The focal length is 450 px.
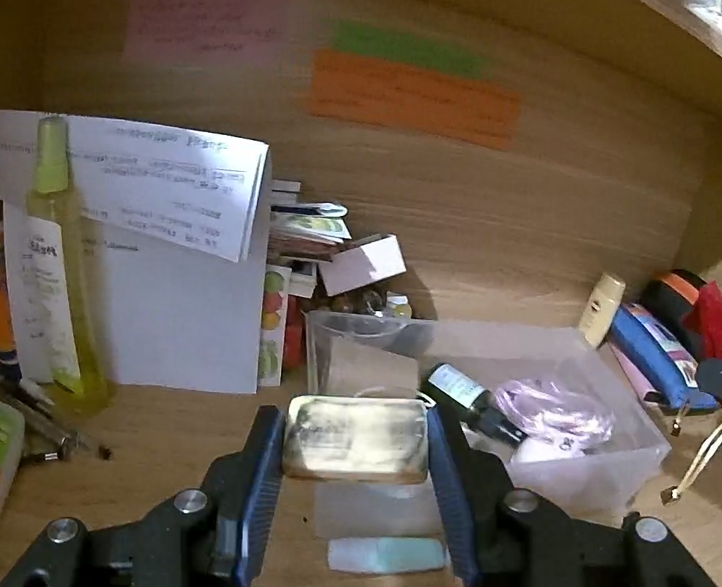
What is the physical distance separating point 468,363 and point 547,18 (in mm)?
305

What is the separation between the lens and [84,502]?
22.1cm

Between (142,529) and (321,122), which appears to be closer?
(142,529)

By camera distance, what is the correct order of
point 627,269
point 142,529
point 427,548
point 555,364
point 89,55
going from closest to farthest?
point 142,529, point 427,548, point 89,55, point 555,364, point 627,269

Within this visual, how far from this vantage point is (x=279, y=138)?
0.379m

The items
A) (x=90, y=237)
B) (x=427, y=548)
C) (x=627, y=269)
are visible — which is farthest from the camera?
(x=627, y=269)

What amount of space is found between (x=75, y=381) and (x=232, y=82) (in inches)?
10.85

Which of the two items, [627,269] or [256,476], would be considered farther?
[627,269]

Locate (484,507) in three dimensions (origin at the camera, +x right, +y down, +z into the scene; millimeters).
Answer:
(23, 39, 73)

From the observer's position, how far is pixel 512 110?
39.7 cm

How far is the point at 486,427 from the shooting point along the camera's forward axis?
0.321 m

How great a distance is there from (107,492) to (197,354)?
129mm

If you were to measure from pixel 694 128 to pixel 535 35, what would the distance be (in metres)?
0.269

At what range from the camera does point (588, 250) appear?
0.490m

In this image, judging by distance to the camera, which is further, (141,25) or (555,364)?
(555,364)

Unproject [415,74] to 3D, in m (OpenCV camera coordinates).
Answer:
(0.050, -0.200, 0.368)

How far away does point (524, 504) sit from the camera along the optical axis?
7.1 cm

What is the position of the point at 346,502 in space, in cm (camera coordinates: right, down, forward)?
(-0.8, 11.4, 22.4)

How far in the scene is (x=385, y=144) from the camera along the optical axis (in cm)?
39.8

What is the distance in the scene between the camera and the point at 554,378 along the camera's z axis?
40.3 centimetres

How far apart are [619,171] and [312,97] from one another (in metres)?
0.355

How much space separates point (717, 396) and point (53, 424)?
1.351ft

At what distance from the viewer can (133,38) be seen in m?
0.305
